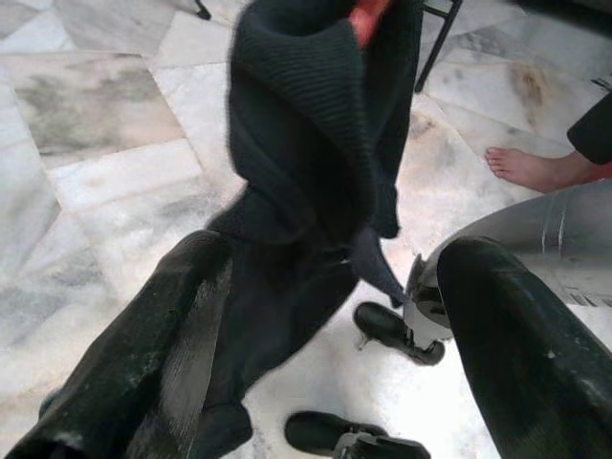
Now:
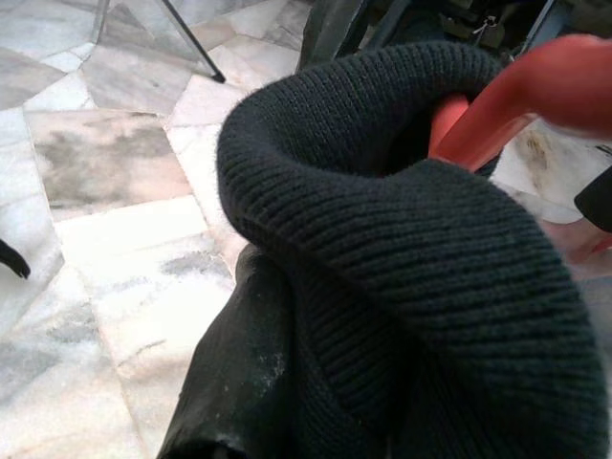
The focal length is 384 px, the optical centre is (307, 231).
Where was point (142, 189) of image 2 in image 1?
[134, 134]
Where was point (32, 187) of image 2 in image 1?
[18, 135]
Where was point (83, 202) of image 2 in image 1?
[74, 148]
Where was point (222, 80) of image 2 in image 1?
[207, 17]
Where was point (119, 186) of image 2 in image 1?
[109, 132]
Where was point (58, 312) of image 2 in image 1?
[61, 257]
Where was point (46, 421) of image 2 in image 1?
[61, 357]
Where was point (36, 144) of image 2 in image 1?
[17, 90]
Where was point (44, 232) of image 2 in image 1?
[37, 180]
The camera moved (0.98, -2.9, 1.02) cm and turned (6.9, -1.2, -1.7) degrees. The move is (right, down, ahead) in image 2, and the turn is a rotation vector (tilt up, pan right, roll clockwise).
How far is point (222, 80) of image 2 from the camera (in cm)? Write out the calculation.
Same point in image 1: (207, 17)
Lens distortion: small
With the camera's turn undone = (207, 17) rotated by (-6.9, 1.2, 1.7) degrees = (226, 72)
Disparity in y = 72 - 80 = -8 px, too small to triangulate
Depth by eye ~ 107.7 cm
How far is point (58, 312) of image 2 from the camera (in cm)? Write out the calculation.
Same point in image 1: (61, 257)
Lens distortion: small
With the camera's turn undone = (61, 257) rotated by (-6.9, 1.2, 1.7) degrees = (67, 296)
Disparity in y = 296 - 312 = -16 px
Pixels from centre = 296 - 231 = 65 px
Depth = (focal length * move down - pixels from centre * move ahead) / disparity = (384 * (-2.9) - 65 * 1.02) / (-16) = (-1113.6 - 66.3) / (-16) = -1179.9 / (-16) = 73.7 cm
